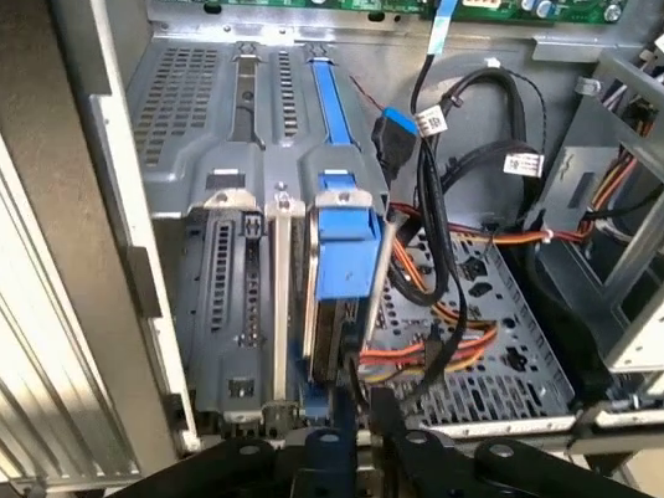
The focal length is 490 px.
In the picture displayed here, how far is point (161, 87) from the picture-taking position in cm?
21.4

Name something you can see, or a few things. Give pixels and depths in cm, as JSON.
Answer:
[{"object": "disk", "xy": [338, 253], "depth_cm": 16.6}]

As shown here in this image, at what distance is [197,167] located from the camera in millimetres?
165

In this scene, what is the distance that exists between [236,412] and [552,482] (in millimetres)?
163

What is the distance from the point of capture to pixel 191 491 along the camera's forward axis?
0.292 ft

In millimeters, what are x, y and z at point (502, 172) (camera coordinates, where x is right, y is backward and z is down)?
(119, -345, -53)

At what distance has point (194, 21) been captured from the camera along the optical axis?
256mm

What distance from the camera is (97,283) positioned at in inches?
5.55

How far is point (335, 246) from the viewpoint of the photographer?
0.537 feet

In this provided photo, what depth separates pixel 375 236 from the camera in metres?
0.17

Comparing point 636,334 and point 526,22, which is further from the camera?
point 526,22

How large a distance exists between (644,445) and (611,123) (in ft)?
0.58

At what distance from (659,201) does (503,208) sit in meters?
0.13

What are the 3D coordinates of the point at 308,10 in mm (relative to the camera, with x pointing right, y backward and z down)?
(-12, -258, -124)

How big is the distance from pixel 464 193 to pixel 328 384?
0.19 metres

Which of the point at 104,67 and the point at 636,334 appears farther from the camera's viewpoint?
the point at 636,334

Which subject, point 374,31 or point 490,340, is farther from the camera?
point 374,31

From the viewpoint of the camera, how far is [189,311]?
26.7 cm
